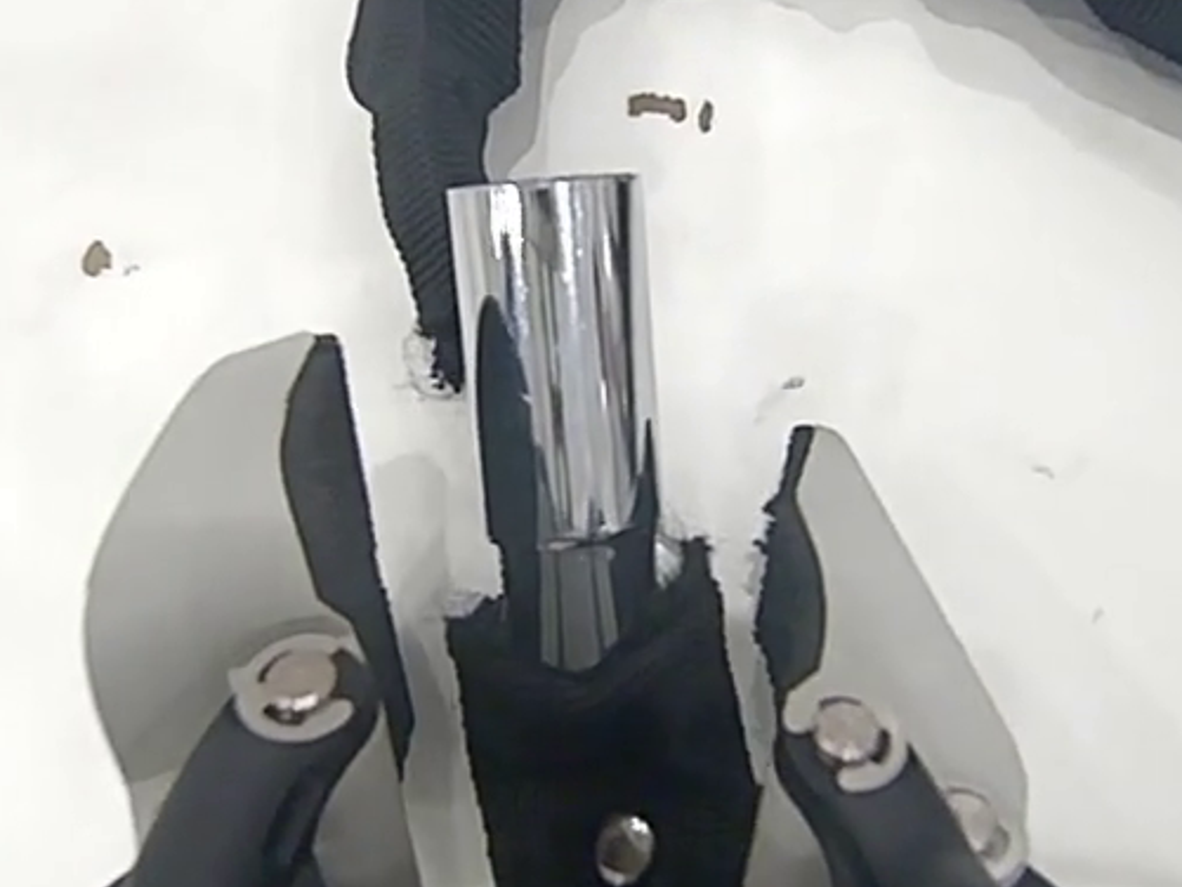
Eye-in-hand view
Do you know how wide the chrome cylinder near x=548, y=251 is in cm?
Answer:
2 cm
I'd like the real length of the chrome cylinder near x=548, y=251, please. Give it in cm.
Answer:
5 cm
